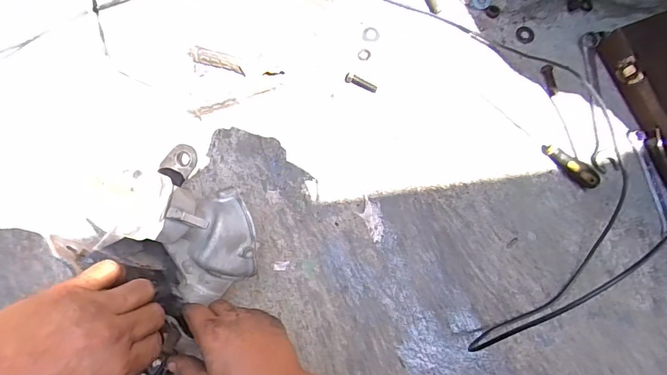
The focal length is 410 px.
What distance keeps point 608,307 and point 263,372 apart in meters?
0.47

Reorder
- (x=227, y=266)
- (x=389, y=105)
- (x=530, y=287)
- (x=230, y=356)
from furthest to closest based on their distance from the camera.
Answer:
1. (x=389, y=105)
2. (x=530, y=287)
3. (x=227, y=266)
4. (x=230, y=356)

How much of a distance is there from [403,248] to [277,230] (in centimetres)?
17.0

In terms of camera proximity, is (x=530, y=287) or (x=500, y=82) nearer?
(x=530, y=287)

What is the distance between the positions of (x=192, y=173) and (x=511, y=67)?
1.619ft

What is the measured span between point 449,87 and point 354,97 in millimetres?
142

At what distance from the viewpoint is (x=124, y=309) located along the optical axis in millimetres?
307

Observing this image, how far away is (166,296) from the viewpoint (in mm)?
441

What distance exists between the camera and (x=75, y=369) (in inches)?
10.60

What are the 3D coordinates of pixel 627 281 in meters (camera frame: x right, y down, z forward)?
(0.401, 0.128, 0.556)

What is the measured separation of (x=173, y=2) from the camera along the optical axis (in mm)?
624

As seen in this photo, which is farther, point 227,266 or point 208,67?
point 208,67

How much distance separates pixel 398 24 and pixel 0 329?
0.59m

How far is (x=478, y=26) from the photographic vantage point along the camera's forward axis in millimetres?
633

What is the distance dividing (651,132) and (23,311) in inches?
30.22

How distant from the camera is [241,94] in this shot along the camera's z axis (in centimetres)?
56.5

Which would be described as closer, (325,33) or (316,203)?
(316,203)

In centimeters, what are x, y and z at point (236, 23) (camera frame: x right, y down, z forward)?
(-14.9, -25.1, 62.3)

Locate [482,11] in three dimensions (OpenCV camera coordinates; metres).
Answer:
(0.233, -0.275, 0.638)

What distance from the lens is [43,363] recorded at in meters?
0.26

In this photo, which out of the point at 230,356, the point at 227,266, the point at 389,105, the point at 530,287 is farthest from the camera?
the point at 389,105

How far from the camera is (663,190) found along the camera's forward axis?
0.59m

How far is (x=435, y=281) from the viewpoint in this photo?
21.01 inches
